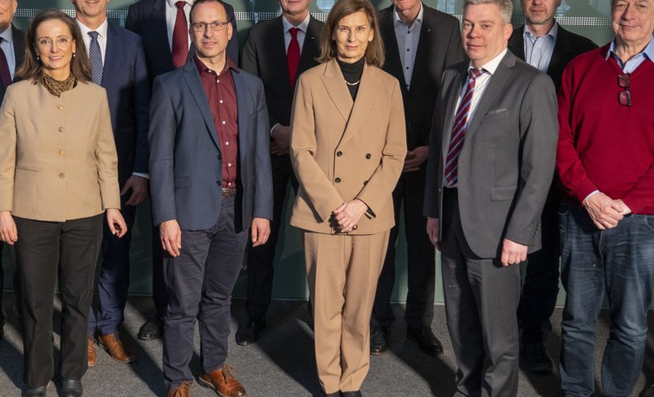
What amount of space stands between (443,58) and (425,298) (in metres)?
1.26

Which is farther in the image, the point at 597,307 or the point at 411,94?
the point at 411,94

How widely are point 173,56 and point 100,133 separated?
946 millimetres

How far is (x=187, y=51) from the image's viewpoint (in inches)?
184

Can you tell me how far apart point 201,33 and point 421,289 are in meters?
1.90

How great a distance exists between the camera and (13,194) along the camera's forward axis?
12.5ft

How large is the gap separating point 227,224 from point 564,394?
1.66m

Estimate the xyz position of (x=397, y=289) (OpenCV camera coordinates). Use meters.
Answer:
(0.44, 0.57, 5.71)

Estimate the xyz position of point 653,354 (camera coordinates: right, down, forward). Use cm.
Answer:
(172, 82, 485)

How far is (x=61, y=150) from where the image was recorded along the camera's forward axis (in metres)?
3.77

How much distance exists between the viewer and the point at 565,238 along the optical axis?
151 inches

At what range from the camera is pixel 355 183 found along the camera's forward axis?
3753mm

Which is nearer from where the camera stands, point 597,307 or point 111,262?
point 597,307

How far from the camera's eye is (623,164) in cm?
363

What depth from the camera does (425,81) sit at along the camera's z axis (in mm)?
4576

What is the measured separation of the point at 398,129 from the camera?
383cm

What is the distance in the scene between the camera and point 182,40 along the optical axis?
4.67 meters

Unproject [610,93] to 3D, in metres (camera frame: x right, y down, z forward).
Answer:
(1.12, -0.42, 3.63)

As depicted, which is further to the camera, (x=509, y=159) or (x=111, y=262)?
(x=111, y=262)

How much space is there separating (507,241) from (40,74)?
2.05 metres

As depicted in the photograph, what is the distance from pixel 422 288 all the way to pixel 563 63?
1.35m
